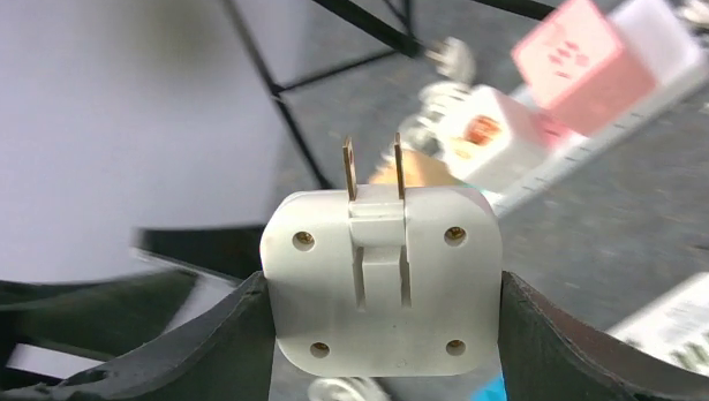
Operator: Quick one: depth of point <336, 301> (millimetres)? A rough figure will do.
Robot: Roughly 137 mm.
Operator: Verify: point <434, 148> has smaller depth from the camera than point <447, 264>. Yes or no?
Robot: No
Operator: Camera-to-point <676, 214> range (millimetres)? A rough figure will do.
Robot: Its depth is about 318 mm.
